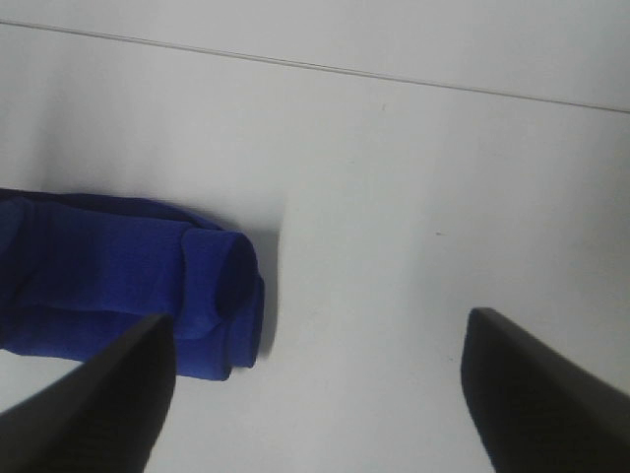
[request] Depth reading at the point at (127, 184), in centimetres? Number only.
[reply] 31.8
[request] Tell me how far into the scene the point at (363, 441) sits, measured from the camera. (Unit: centimetres) Number only.
[reply] 28.3
[request] Please tell me the depth of the point at (503, 138) as seen from the camera. (Unit: centimetres) Number only.
[reply] 28.4
[request] Along the viewing direction, how far away is the point at (114, 454), in centimetres? Number only.
[reply] 8.9
